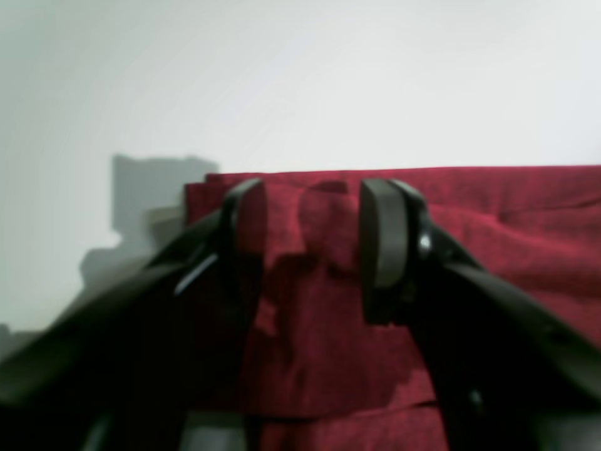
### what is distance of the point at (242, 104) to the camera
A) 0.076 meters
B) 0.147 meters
B

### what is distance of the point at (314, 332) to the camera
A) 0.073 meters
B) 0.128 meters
B

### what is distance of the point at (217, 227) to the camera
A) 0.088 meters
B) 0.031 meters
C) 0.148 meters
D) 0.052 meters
A

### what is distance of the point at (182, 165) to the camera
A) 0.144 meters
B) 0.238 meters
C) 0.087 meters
A

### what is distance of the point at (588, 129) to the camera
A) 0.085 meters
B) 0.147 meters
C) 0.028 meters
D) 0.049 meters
B

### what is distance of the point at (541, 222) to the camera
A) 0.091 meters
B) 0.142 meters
B

